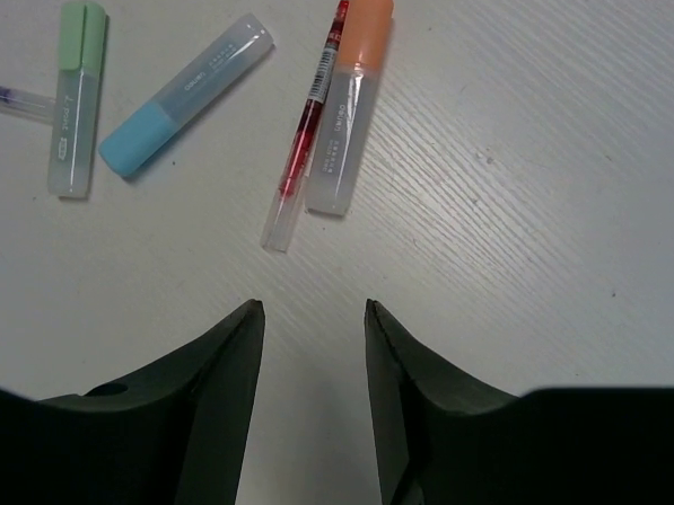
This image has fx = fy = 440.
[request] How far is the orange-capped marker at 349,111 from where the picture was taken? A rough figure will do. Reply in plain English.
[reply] The orange-capped marker at 349,111 lies at roughly 23 centimetres from the camera.
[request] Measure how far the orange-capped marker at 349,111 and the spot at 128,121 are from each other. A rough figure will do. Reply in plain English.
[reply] The orange-capped marker at 349,111 and the spot at 128,121 are 13 centimetres apart.
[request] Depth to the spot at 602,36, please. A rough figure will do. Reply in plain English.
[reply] Relative to the camera, the spot at 602,36 sits at a depth of 23 centimetres.
